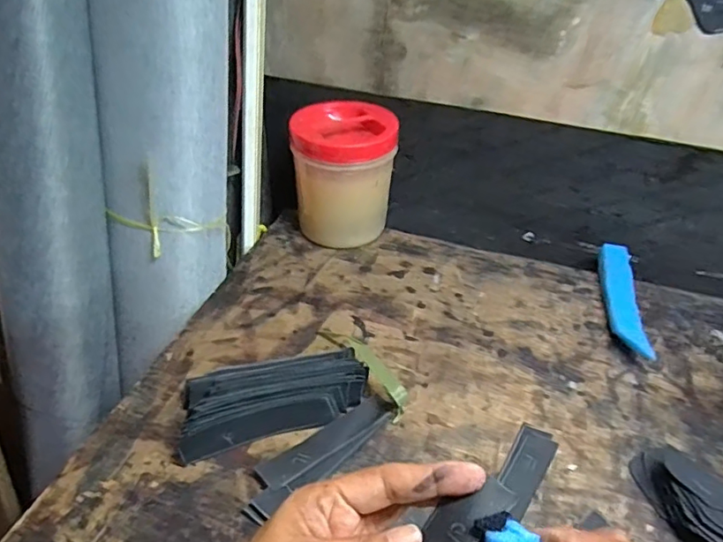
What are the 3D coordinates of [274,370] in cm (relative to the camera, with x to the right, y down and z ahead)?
(-7.7, 8.8, 48.1)

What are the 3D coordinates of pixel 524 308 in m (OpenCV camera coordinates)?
(0.176, 0.040, 0.588)

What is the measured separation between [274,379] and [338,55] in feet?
1.316

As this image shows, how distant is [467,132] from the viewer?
64.4 cm

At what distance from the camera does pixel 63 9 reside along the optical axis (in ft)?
1.435

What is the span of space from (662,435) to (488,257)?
26.8cm

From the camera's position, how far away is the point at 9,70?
42.4 centimetres

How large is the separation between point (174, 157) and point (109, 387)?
26.2 centimetres

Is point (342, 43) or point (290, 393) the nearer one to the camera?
point (290, 393)

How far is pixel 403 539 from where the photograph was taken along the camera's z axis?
0.835 ft

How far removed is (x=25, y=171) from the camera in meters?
0.458

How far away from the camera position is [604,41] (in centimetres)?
54.9

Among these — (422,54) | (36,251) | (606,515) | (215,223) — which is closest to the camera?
(606,515)

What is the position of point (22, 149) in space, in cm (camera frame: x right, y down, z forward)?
(-28.6, -10.2, 45.2)

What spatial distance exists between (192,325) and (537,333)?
351 mm

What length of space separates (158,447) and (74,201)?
0.233 m

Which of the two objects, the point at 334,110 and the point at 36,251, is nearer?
the point at 36,251

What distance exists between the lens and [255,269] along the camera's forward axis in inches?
24.46

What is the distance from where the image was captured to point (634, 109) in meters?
0.576

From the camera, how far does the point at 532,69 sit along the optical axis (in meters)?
0.586

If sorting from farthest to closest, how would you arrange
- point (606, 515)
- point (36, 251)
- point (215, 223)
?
point (215, 223) → point (36, 251) → point (606, 515)

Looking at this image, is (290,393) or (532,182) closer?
(290,393)

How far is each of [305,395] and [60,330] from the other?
0.260 m
